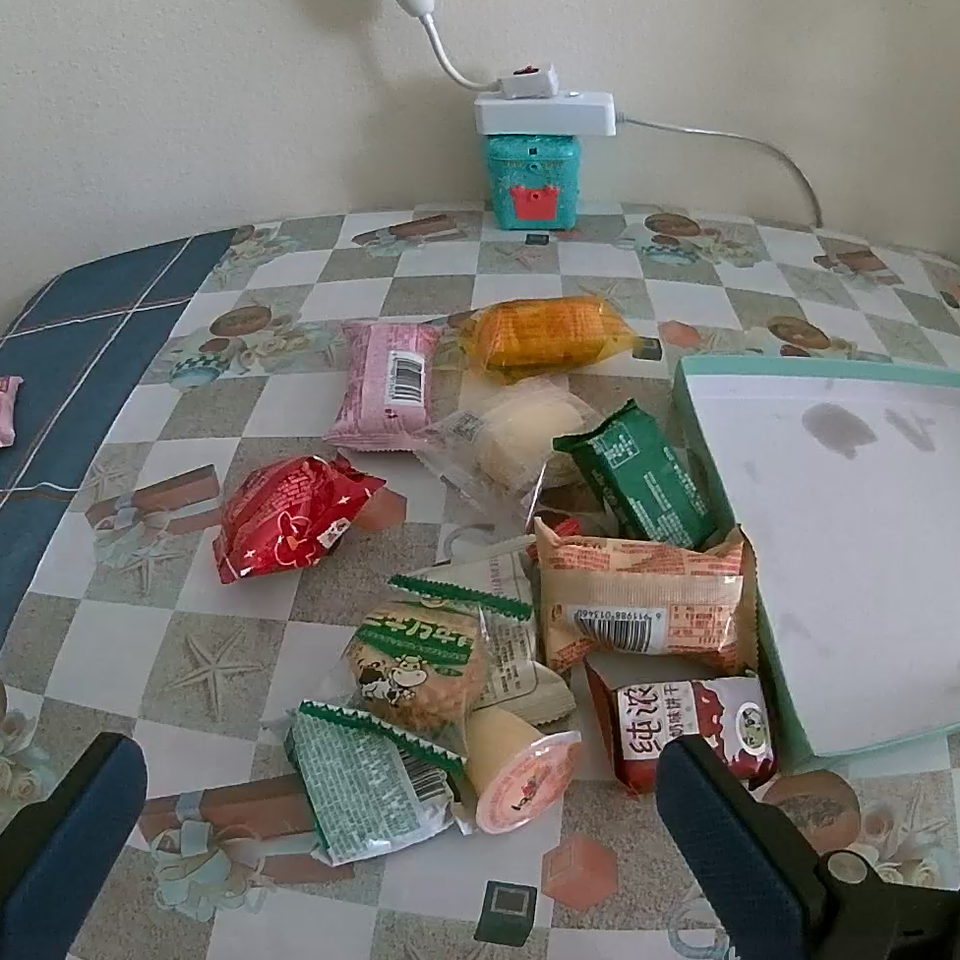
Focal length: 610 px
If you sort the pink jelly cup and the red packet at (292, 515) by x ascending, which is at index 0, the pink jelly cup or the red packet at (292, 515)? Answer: the red packet
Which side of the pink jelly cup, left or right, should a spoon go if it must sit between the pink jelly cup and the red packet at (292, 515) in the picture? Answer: left
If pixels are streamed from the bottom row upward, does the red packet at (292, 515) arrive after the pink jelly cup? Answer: yes
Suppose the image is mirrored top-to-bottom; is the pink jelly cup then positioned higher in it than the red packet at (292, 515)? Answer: yes
